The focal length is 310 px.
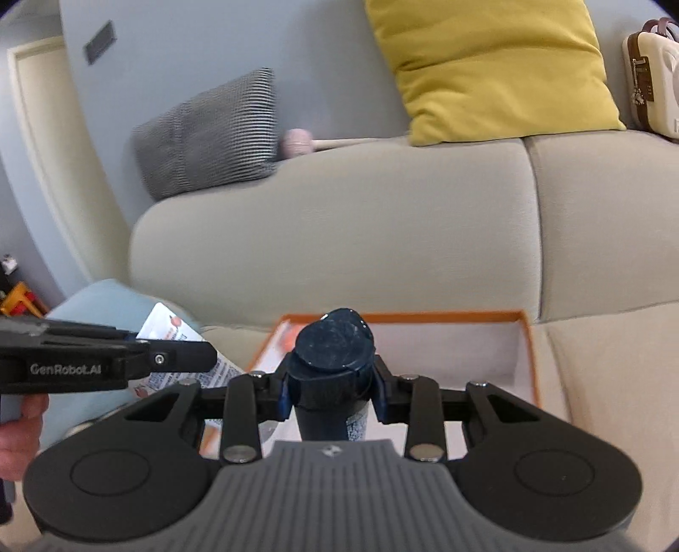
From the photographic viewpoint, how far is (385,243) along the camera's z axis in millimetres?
488

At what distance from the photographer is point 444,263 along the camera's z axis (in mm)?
462

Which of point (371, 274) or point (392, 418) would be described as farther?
point (371, 274)

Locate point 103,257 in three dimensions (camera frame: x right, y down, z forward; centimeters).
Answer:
(-136.3, -17.2, 155.5)

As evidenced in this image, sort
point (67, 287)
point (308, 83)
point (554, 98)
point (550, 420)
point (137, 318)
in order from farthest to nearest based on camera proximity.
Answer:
point (67, 287), point (308, 83), point (137, 318), point (554, 98), point (550, 420)

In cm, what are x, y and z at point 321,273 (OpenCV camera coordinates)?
(-1.5, -2.1, 54.1)

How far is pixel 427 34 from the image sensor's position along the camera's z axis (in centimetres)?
37.7

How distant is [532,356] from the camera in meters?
0.240

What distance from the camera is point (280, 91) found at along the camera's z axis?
58.2 centimetres

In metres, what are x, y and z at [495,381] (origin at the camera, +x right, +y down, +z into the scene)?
(0.204, 0.119, 0.342)

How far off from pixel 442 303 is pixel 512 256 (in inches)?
5.32

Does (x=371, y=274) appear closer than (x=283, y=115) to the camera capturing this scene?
Yes

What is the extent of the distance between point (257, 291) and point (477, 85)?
0.535 m

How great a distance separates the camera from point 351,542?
3.5cm

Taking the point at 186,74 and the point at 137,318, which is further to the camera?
the point at 186,74

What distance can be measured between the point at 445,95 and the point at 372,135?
19.6cm

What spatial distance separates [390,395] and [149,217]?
2.658 feet

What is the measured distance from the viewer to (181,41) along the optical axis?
552 millimetres

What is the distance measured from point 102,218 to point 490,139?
1.810 meters

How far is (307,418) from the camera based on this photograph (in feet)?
0.376

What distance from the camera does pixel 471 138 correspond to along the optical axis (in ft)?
1.374

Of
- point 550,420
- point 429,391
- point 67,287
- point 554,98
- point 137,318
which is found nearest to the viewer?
point 550,420

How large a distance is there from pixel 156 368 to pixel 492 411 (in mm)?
137
